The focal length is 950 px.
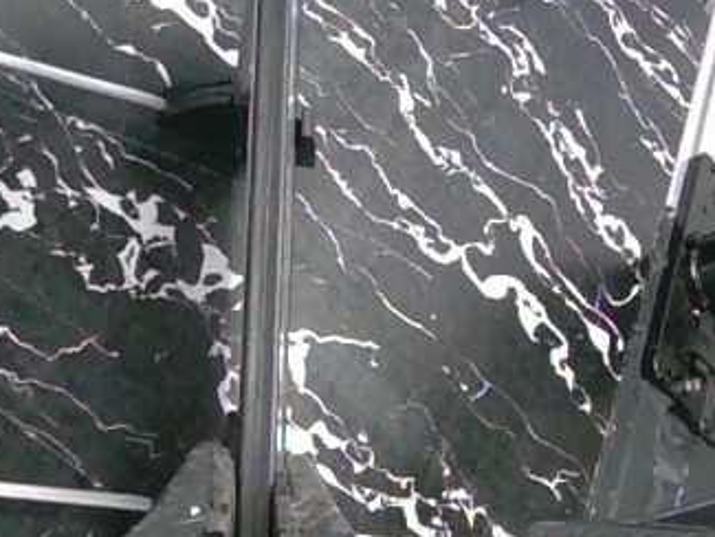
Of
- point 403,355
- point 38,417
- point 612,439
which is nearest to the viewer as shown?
point 38,417

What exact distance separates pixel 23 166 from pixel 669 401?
403 millimetres

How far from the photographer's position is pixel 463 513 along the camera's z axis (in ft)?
1.416

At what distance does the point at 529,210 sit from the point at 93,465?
0.301 meters

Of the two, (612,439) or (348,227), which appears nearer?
(348,227)

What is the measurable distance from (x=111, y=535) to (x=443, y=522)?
164mm

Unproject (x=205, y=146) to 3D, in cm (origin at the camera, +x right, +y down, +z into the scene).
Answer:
(-6.3, -5.0, 39.4)

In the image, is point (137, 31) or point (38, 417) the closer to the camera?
point (38, 417)

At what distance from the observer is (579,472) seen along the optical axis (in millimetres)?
499

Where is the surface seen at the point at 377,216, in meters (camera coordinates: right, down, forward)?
(0.008, -0.023, 0.452)

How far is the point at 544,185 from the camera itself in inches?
21.80

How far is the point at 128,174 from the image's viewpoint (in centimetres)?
36.3

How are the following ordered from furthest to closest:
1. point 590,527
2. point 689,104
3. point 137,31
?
1. point 689,104
2. point 137,31
3. point 590,527

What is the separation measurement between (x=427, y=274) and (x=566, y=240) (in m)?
0.123

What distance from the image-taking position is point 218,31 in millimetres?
419

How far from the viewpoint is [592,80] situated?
0.624 meters

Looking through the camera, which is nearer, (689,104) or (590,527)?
(590,527)

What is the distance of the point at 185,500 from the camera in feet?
0.357

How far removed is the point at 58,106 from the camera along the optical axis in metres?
0.352

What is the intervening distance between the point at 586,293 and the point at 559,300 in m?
0.027

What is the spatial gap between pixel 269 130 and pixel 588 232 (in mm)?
444

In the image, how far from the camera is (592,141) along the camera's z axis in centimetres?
60.3

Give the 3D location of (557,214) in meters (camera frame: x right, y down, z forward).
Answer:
(0.111, -0.029, 0.553)
